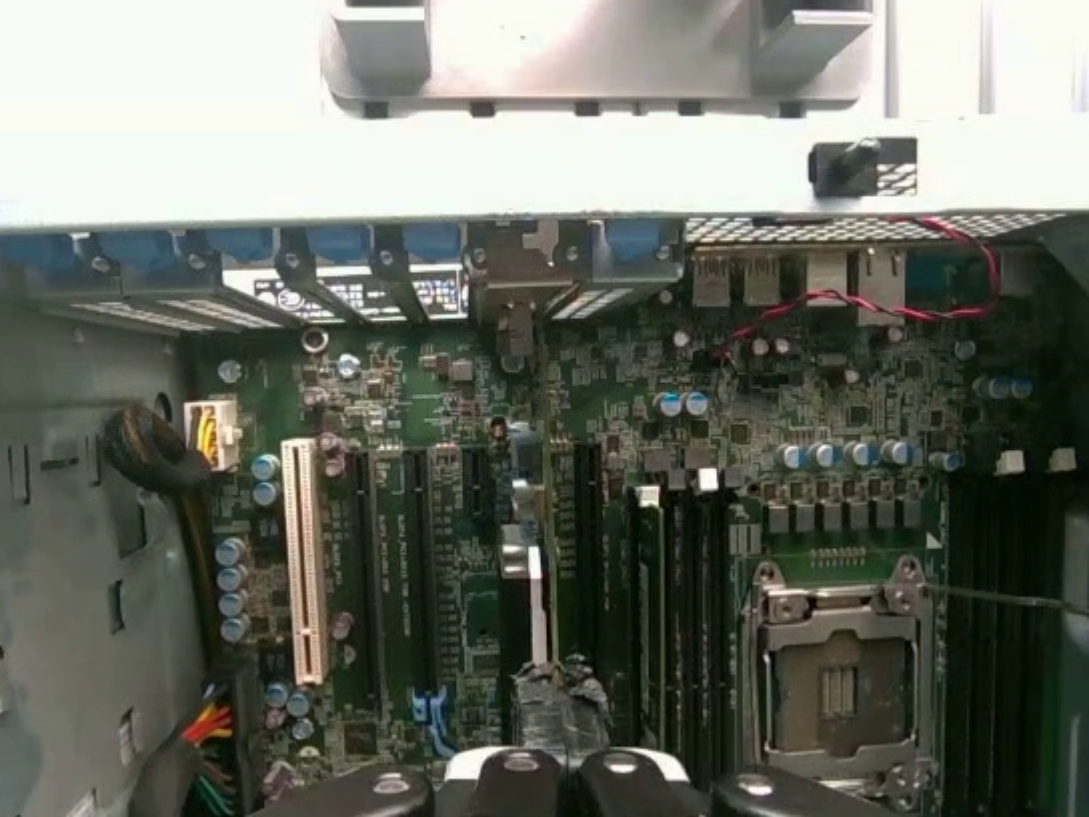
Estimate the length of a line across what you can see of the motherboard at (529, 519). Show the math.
True size ≈ 27.5 cm
Opposite edges: (213, 505), (949, 539)
Size in pixels = √((949 - 213)² + (539 - 505)²) = 737 px
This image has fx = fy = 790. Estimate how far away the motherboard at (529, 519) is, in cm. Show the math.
Depth = focal length × true size / size in pixels = 790 × 27.5 / 737 = 29.5 cm
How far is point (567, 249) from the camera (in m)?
0.17
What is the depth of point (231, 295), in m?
0.19
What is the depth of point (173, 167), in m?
0.13
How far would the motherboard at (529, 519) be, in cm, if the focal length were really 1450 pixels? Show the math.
Depth = focal length × true size / size in pixels = 1450 × 27.5 / 737 = 54.1 cm
